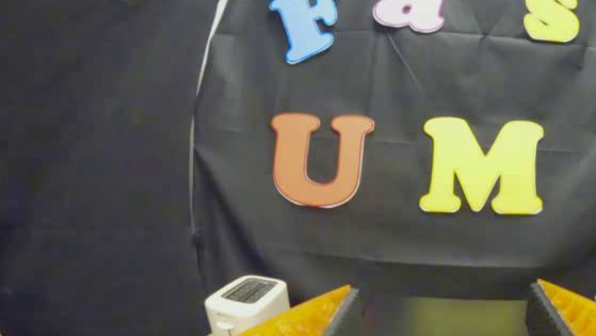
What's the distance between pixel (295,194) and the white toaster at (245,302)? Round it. roughly 48 centimeters
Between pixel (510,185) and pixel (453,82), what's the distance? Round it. ~38 centimeters
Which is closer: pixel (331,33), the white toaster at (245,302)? Going with the white toaster at (245,302).
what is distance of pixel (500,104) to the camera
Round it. Around 83 centimeters.
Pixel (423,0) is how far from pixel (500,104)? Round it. My estimate is 48 centimeters.
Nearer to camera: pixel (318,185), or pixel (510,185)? I'd say pixel (510,185).
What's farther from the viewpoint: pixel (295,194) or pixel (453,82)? Looks like pixel (295,194).
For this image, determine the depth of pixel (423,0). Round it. It's roughly 95 centimeters from the lens.
